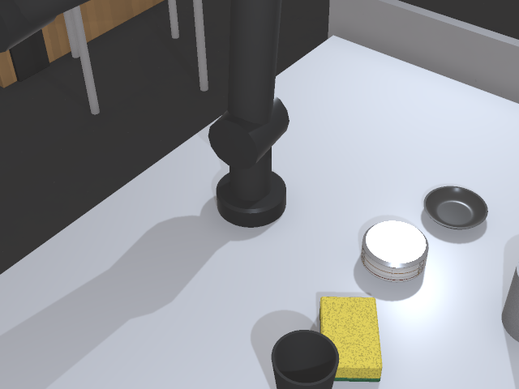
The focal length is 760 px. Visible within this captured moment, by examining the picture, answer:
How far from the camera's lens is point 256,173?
101.2 cm

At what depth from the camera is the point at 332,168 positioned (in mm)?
1145

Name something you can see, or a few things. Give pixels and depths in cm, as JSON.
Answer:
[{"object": "sponge", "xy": [353, 336], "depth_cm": 87.4}, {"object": "can", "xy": [394, 251], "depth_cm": 96.6}]

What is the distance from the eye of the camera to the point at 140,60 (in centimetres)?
277.8

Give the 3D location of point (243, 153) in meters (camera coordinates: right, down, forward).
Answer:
(-0.020, -0.052, 0.968)

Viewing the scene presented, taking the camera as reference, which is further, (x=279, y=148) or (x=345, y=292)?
(x=279, y=148)

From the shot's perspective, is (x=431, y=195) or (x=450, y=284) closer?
(x=450, y=284)

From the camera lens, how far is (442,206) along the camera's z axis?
1073 millimetres

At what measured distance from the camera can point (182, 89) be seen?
2631mm

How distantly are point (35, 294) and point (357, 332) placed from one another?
0.410 meters

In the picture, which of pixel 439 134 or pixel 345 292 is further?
pixel 439 134

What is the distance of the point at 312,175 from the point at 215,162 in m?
0.151

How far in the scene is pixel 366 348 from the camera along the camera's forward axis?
2.825 feet

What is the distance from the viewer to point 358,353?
85.6 cm

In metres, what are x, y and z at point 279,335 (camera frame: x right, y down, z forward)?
(0.024, 0.170, 0.913)

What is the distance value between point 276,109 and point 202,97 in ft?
5.375

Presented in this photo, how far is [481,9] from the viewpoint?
9.914ft

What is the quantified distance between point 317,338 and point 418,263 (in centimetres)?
22.5
